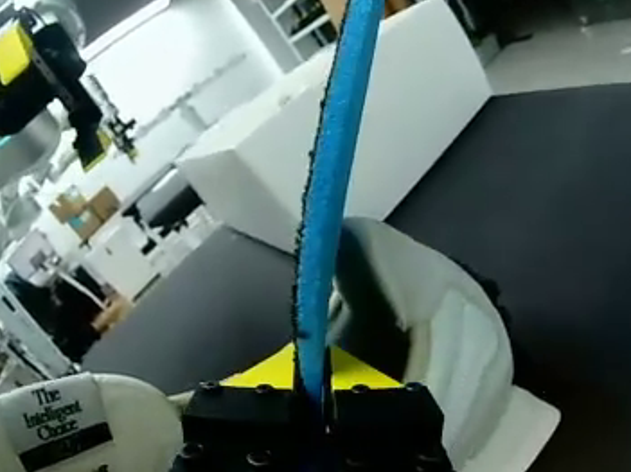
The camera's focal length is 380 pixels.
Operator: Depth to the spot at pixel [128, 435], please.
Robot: 10.5 cm
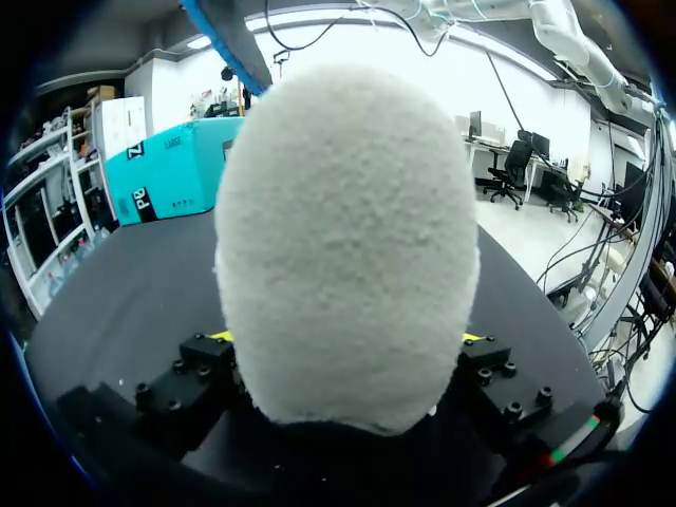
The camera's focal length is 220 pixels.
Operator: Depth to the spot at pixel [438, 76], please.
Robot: 233.4 cm
